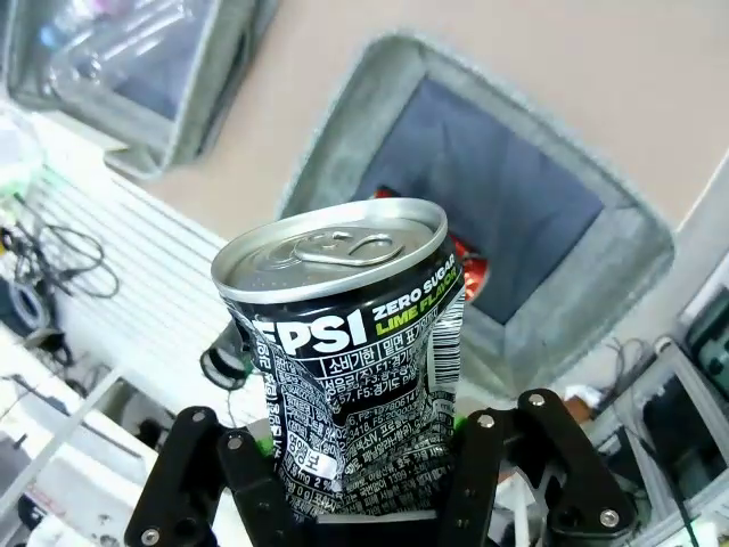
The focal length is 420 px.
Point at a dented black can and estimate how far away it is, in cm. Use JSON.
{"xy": [347, 352], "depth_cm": 9.8}
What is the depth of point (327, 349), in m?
0.097
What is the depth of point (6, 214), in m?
0.604
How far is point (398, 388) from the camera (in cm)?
10.5
